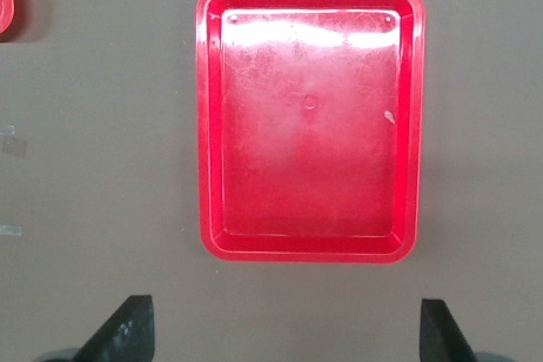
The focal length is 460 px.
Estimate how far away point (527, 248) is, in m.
0.584
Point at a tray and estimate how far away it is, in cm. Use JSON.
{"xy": [308, 120], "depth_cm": 56.7}
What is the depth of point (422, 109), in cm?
56.3
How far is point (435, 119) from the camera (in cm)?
56.5
